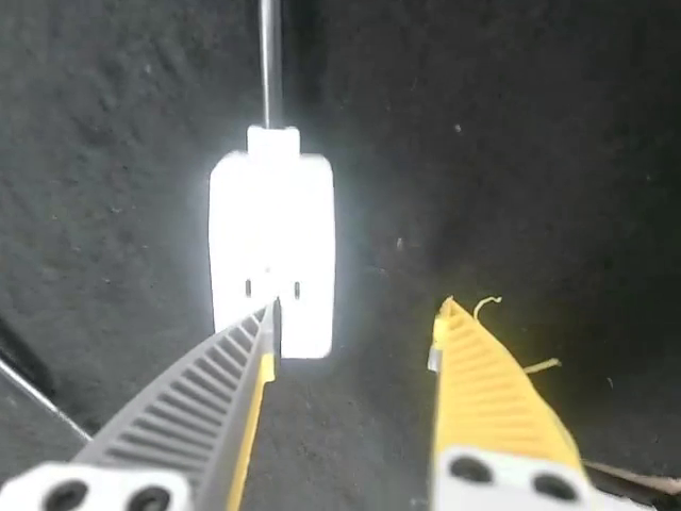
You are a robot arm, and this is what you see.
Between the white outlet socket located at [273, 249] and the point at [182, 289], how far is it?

Roughly 3.9 centimeters in a straight line.

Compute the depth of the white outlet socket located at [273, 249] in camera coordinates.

The camera is 11.8 centimeters from the white outlet socket located at [273, 249].

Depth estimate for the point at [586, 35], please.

Depth: 11.6 centimeters.

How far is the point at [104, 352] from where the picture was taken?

The point at [104, 352] sits about 14.8 centimeters away.

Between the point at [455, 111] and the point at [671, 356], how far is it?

Best guess: 10.5 centimeters.

